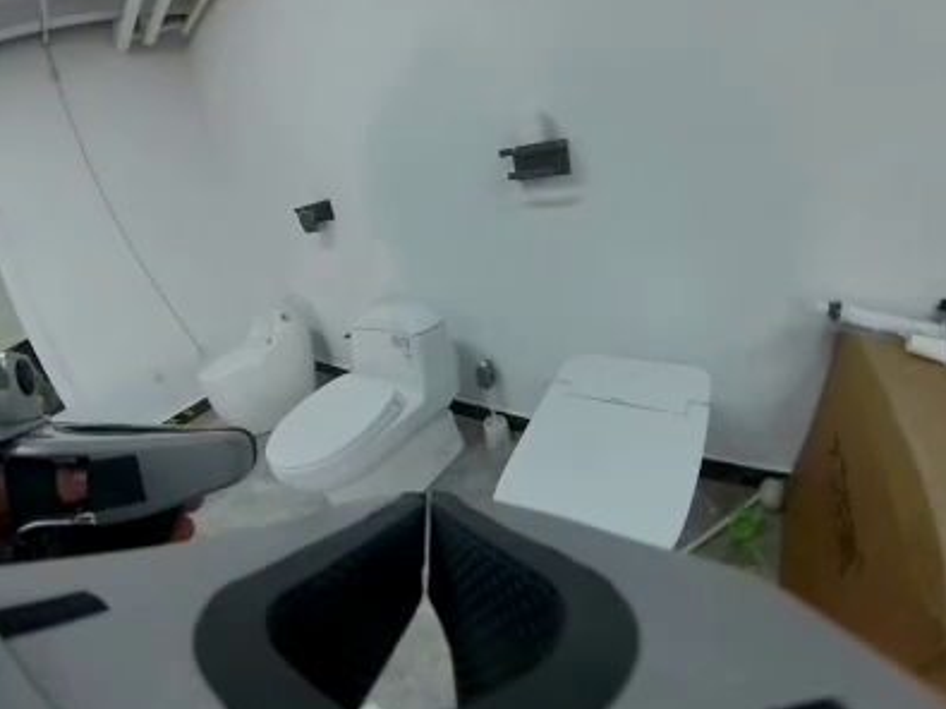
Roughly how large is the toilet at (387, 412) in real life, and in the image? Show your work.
Real span ≈ 65.7 cm
Edges: (325, 495), (446, 334)
Span in pixels = √((446 - 325)² + (495 - 334)²) = 201 px
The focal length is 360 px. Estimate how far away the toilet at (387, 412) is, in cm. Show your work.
Depth = focal length × real span / span in pixels = 360 × 65.7 / 201 = 117.7 cm
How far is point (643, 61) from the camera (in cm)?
67.7
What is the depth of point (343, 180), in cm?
148.4
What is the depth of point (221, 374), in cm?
170.9
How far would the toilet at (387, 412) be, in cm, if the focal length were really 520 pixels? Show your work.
Depth = focal length × real span / span in pixels = 520 × 65.7 / 201 = 170.0 cm
